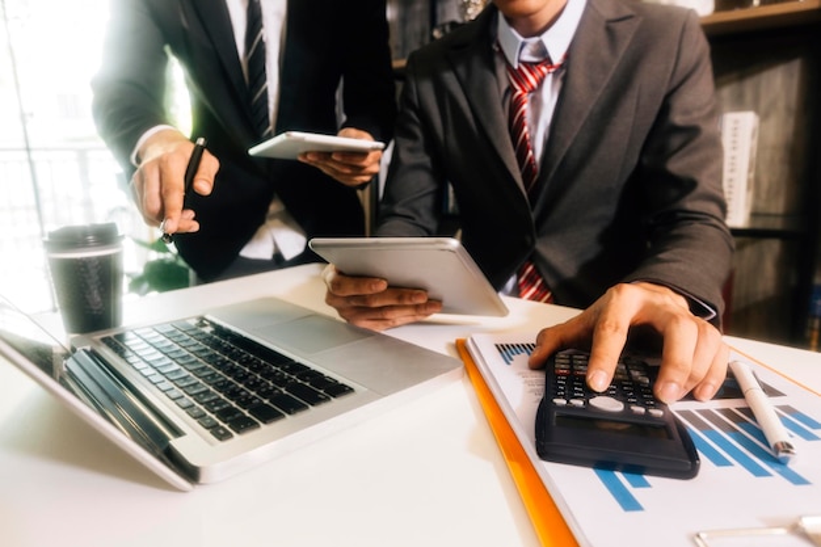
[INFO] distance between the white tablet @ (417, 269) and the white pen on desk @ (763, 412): 315 mm
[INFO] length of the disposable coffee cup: 112 mm
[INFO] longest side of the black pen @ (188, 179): 127 mm
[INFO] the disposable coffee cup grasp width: 75 mm
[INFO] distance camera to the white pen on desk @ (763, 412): 435 mm
